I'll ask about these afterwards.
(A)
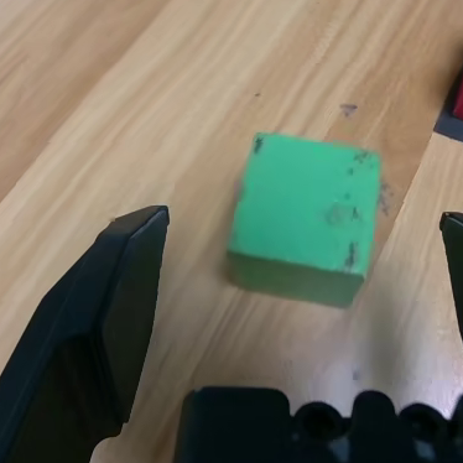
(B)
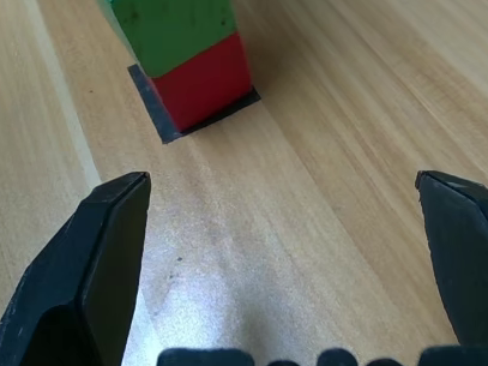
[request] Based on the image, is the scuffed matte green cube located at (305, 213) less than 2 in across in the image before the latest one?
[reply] Yes.
